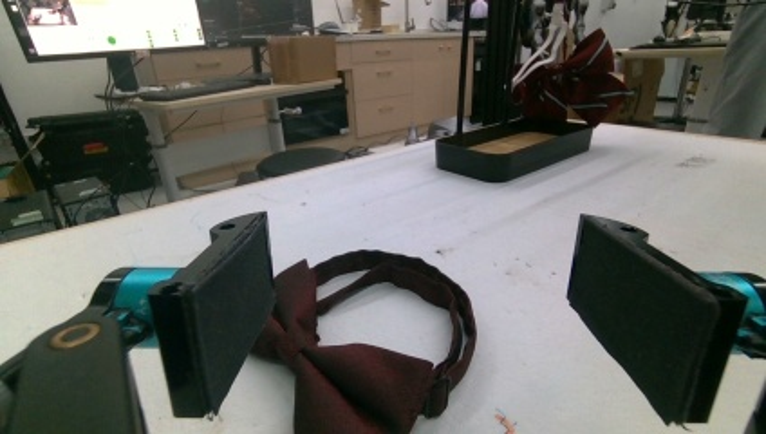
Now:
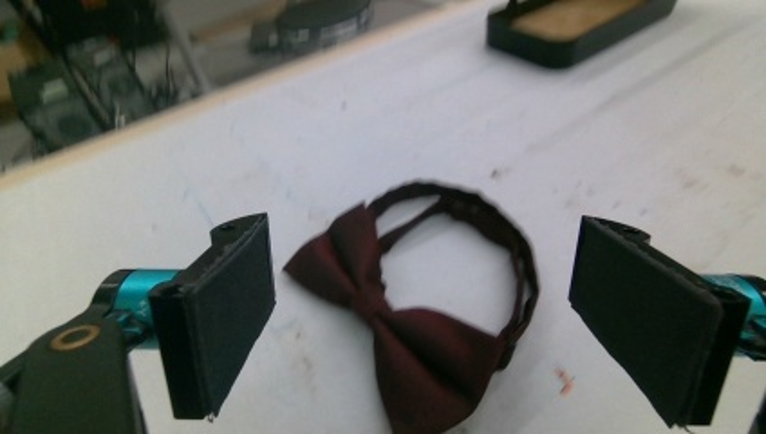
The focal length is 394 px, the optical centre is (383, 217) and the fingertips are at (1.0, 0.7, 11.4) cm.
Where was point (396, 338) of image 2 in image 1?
[319, 373]
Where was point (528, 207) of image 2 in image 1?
[469, 276]
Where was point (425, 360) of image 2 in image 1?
[348, 395]
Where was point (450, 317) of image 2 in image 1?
[380, 348]
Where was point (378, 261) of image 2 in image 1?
[314, 316]
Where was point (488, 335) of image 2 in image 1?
[420, 359]
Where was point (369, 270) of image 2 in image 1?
[301, 316]
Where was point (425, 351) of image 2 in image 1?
[349, 383]
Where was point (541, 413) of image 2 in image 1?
out of view
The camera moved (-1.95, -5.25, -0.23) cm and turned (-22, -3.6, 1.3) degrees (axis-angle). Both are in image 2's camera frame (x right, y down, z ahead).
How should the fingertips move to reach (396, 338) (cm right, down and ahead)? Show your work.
In image 1: (319, 373)
Lens distortion: small
With the camera's turn undone = (319, 373) rotated by (22, 3.6, -1.3) degrees = (350, 215)
Parallax in y = 215 - 338 = -123 px
Pixels from centre = 215 - 217 = -2 px
Depth = (focal length × move down - pixels from centre × move ahead) / parallax = (394 × (-5.25) - (-2) × (-0.23)) / (-123) = (-2068.5 - 0.46) / (-123) = -2068.96 / (-123) = 16.8 cm
Right of the camera = (x - centre x) × depth / focal length = (396 - 383) × 16.8 / 394 = 0.6 cm
Down from the camera = (y - centre y) × depth / focal length = (338 - 217) × 16.8 / 394 = 5.2 cm
Offset = (right, down, depth) - fingertips = (0.6, 5.2, 16.8) - (1.0, 0.7, 11.4) = (-0.4, 4.5, 5.4) cm
Would the fingertips close on that exact spot? no
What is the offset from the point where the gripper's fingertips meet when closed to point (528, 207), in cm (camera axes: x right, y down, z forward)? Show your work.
In image 1: (469, 276)
Lens distortion: small
With the camera's turn undone = (469, 276) rotated by (22, 3.6, -1.3) degrees = (497, 120)
Parallax in y = 120 - 207 = -87 px
Pixels from centre = 120 - 217 = -97 px
Depth = (focal length × move down - pixels from centre × move ahead) / parallax = (394 × (-5.25) - (-97) × (-0.23)) / (-87) = (-2068.5 - 22.31) / (-87) = -2090.81 / (-87) = 24.0 cm
Right of the camera = (x - centre x) × depth / focal length = (528 - 383) × 24.0 / 394 = 8.8 cm
Down from the camera = (y - centre y) × depth / focal length = (207 - 217) × 24.0 / 394 = -0.6 cm
Offset = (right, down, depth) - fingertips = (8.8, -0.6, 24.0) - (1.0, 0.7, 11.4) = (7.8, -1.3, 12.6) cm
Would the fingertips close on that exact spot? no
